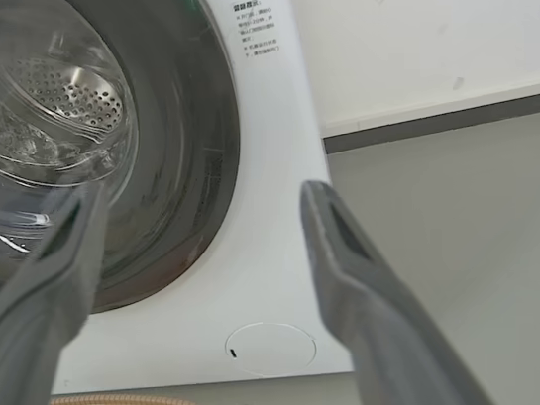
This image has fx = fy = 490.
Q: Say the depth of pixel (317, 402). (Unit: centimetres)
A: 68.3 cm
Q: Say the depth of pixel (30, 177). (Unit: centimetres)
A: 55.2 cm
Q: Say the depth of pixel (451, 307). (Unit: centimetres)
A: 76.9 cm
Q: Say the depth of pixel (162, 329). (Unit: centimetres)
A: 62.7 cm
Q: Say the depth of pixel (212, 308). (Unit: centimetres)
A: 60.3 cm
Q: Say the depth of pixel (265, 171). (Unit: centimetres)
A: 48.3 cm
